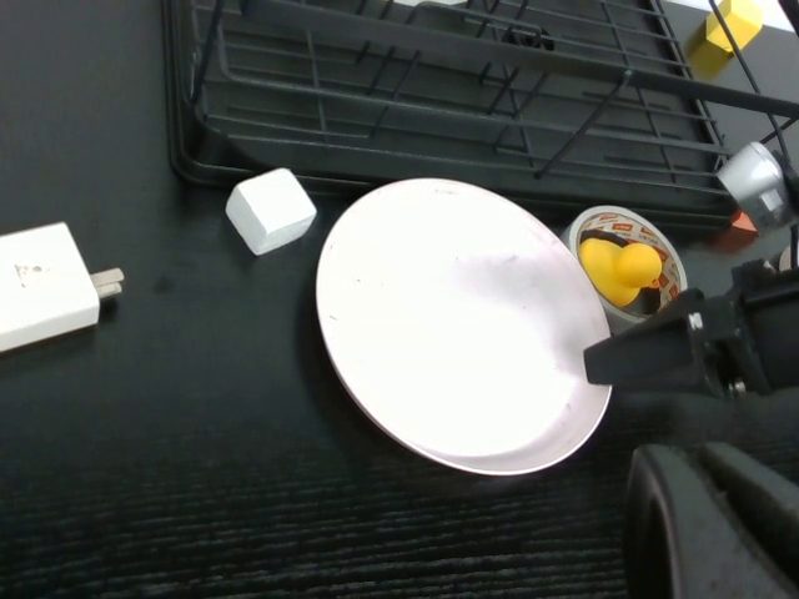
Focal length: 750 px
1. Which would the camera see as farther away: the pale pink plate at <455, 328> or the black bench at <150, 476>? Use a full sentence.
As for the pale pink plate at <455, 328> and the black bench at <150, 476>, the farther away is the pale pink plate.
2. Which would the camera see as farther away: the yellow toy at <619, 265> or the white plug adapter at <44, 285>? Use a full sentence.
As for the yellow toy at <619, 265> and the white plug adapter at <44, 285>, the farther away is the yellow toy.
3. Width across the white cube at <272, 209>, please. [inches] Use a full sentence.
A grasp on the white cube at <272, 209> requires a jaw opening of about 1.7 inches.
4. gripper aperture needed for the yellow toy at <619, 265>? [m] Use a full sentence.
To fit around the yellow toy at <619, 265>, the fingers should spread 0.044 meters.
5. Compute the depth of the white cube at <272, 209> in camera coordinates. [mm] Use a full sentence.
The z-distance from the camera to the white cube at <272, 209> is 415 millimeters.
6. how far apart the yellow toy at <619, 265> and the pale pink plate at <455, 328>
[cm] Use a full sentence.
Measured in 3D, the distance from the yellow toy at <619, 265> to the pale pink plate at <455, 328> is 12.1 centimeters.
